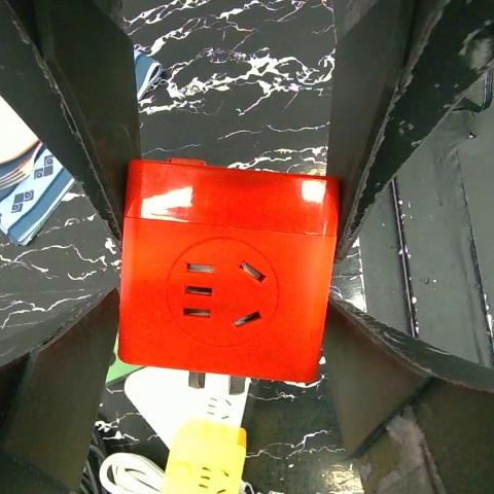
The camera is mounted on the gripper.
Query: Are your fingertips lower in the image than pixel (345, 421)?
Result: No.
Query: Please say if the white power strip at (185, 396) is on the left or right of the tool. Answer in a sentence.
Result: Relative to the end effector, the white power strip at (185, 396) falls on the left.
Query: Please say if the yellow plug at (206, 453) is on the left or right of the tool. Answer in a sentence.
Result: Relative to the end effector, the yellow plug at (206, 453) falls on the left.
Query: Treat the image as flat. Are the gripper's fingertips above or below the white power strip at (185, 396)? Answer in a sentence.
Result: The gripper's fingertips appear above the white power strip at (185, 396) in the image.
